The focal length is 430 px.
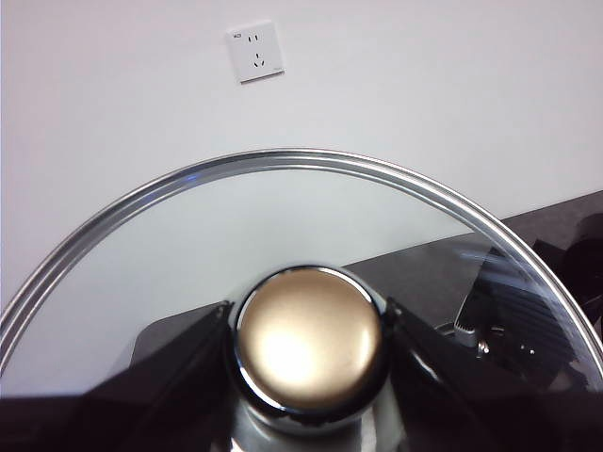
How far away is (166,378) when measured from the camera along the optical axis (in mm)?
87

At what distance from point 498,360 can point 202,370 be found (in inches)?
13.04

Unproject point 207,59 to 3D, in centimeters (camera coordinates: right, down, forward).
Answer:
(-17.4, -28.9, 74.3)

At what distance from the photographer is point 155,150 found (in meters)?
0.784

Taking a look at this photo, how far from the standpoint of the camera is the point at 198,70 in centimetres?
74.6

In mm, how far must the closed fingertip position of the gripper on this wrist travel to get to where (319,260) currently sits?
721

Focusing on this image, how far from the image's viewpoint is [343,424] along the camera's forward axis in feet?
0.328

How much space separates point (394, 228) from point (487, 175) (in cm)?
27.2

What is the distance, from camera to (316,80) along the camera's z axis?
0.794 metres

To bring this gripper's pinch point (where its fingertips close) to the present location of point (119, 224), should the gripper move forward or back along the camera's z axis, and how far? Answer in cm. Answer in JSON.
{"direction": "forward", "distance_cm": 5.3}

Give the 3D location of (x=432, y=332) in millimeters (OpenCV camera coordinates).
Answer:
(31, 26, 106)

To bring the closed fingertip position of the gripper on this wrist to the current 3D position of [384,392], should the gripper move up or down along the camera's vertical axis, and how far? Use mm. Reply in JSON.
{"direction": "down", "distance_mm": 19}

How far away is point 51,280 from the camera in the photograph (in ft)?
0.564

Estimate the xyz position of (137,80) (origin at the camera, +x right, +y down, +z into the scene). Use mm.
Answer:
(-291, -249, 731)

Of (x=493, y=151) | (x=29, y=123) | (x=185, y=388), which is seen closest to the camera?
(x=185, y=388)

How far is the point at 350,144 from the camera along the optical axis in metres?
0.858

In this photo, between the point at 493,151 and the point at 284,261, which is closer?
the point at 284,261

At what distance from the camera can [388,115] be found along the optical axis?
2.780 ft

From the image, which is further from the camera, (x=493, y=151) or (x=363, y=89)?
(x=493, y=151)

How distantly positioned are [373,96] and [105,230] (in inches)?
28.55

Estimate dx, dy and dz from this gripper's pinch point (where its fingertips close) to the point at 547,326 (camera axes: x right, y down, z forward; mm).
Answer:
(168, 43, 168)

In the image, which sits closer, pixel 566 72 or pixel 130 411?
pixel 130 411

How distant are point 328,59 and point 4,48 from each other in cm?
53.1

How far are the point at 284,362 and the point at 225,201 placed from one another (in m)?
0.677

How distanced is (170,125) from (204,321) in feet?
2.378

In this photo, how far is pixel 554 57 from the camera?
0.870 m

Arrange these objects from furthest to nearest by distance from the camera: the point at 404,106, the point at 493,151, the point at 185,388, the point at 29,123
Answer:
1. the point at 493,151
2. the point at 404,106
3. the point at 29,123
4. the point at 185,388
